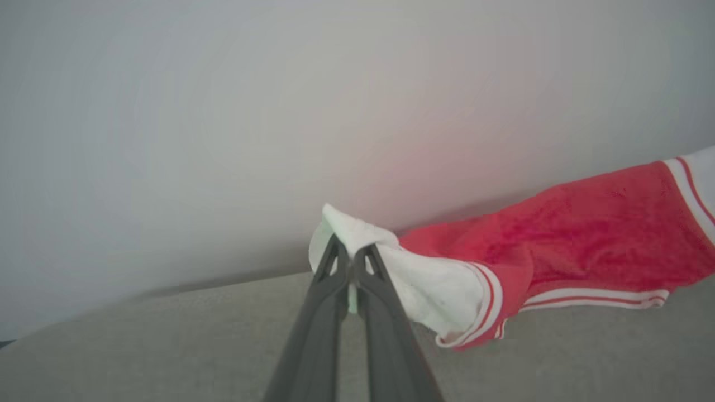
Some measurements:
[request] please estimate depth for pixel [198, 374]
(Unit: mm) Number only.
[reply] 200
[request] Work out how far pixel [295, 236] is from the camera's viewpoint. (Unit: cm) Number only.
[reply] 31.9
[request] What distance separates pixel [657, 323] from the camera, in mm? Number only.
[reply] 240
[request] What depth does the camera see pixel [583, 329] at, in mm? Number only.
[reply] 237
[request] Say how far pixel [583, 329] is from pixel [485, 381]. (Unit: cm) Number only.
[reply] 11.2
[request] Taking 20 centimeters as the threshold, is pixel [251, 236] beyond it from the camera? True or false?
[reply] True
